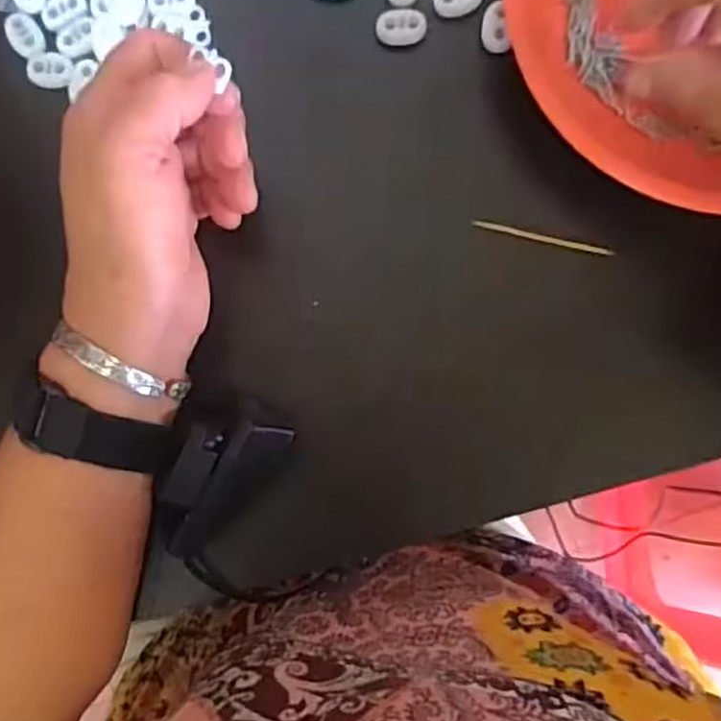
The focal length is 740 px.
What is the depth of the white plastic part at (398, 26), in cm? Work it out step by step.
Endpoints: (375, 28), (427, 28)
Physical size: about 2.4 cm
Apparent size = 427 - 375 = 52 px
Depth = focal length * physical size / apparent size = 740 * 2.4 / 52 = 34.2 cm
